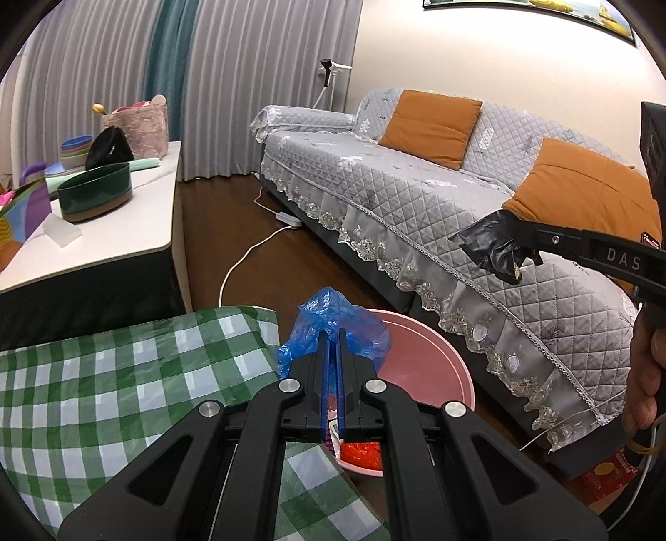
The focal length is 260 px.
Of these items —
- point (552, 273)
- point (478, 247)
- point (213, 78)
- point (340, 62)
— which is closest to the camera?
point (478, 247)

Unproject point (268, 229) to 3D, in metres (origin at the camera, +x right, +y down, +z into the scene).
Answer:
(-0.304, -0.198, 1.175)

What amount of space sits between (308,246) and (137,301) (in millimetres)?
883

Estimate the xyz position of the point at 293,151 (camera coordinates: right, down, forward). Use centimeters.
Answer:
(-18.1, -55.2, 107.8)

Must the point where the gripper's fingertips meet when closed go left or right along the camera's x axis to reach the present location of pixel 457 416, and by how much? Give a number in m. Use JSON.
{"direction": "right", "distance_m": 0.034}

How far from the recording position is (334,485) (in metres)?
0.150

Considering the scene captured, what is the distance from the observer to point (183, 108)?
53.85 inches

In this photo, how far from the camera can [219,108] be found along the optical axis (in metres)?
1.531

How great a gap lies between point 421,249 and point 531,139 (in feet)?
2.779

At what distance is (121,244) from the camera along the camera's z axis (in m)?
0.206

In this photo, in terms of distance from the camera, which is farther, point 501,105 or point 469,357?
point 501,105

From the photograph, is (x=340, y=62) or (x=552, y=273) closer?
(x=552, y=273)

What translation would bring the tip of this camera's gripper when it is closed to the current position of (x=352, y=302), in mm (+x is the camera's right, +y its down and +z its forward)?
(64, 65, 692)

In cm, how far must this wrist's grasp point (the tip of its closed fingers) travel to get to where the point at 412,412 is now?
7.5

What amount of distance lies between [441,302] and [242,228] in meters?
0.942

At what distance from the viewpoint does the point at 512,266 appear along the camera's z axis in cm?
15.7

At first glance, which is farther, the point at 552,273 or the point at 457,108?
the point at 457,108

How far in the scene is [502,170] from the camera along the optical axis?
88.4 cm

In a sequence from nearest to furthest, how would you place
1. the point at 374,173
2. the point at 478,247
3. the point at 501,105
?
the point at 478,247
the point at 374,173
the point at 501,105

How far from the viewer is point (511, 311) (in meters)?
0.412

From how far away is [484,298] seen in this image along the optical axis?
46.6 cm

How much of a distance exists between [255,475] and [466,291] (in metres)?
0.559

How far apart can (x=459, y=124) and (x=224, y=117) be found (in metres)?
1.643

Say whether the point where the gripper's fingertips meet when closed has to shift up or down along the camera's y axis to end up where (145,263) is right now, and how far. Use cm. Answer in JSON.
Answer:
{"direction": "up", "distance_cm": 4.3}

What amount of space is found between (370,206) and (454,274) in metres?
0.320

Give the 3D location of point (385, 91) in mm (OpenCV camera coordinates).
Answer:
(353, -1215, 1398)

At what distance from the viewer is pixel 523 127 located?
0.765m
